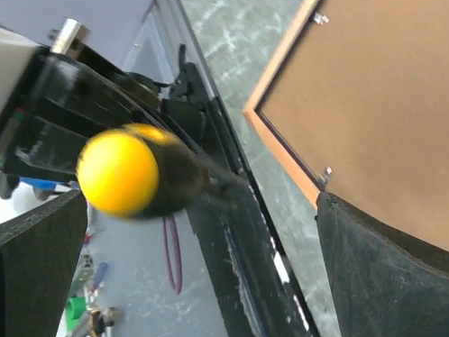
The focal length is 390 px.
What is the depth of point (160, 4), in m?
0.665
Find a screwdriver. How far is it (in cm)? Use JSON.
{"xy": [142, 175], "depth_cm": 9.8}
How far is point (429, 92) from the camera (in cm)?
28.7
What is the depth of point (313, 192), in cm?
35.0
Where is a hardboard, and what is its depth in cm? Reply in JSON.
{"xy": [422, 94], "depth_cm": 29.1}
